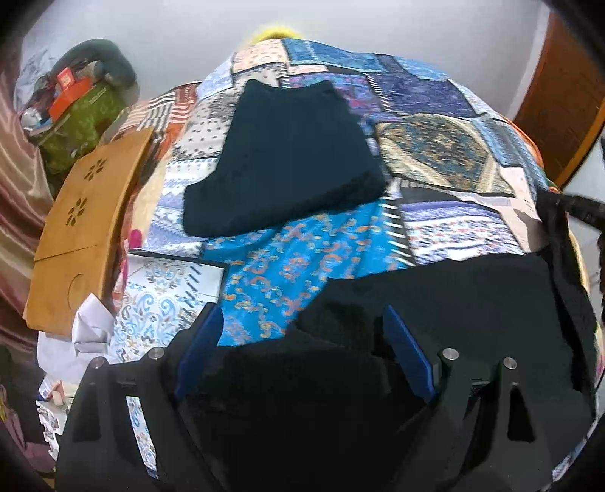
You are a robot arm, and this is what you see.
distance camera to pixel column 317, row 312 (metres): 0.156
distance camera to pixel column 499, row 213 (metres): 0.227
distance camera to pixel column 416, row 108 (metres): 0.379
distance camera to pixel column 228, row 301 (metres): 0.251
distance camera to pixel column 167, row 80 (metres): 0.968
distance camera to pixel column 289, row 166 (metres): 0.282
